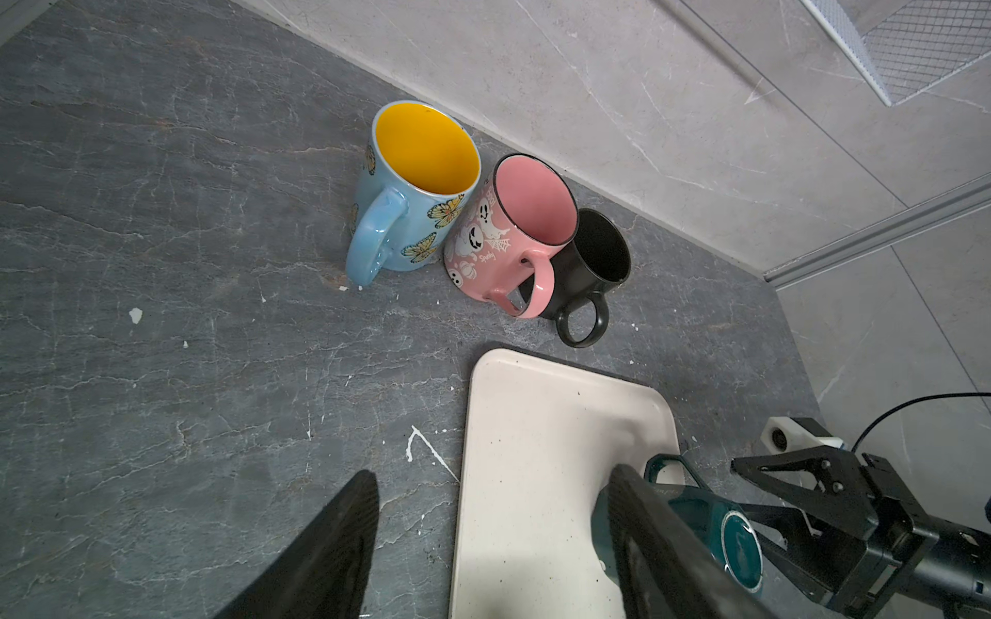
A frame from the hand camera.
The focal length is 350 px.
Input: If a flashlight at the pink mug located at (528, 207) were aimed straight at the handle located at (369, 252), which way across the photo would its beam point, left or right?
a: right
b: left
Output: b
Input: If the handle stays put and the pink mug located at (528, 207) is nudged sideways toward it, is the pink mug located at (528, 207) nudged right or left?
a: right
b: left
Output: b
